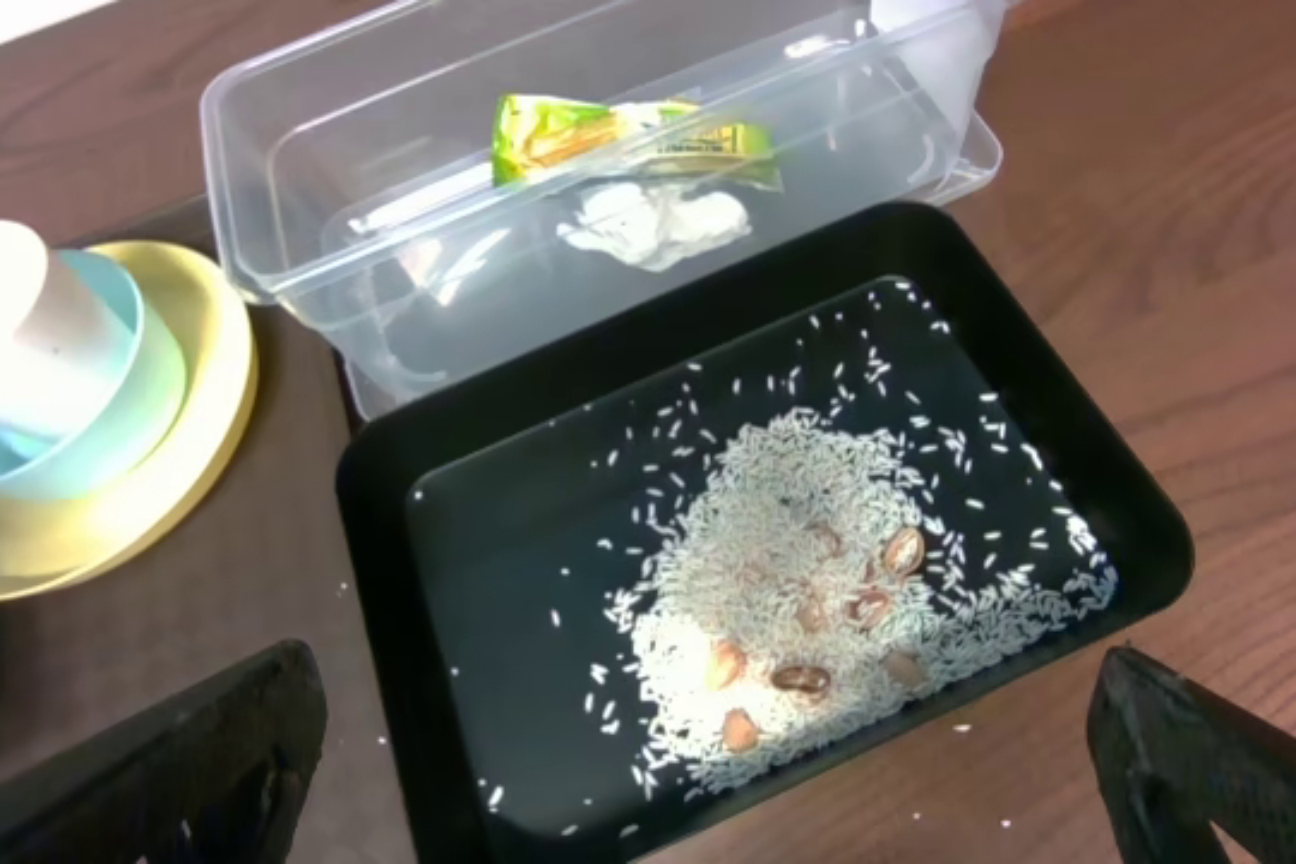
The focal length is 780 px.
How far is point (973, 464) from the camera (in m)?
0.306
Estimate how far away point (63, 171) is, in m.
0.460
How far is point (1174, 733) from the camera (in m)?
0.079
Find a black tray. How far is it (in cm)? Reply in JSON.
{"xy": [466, 548], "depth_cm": 32.0}
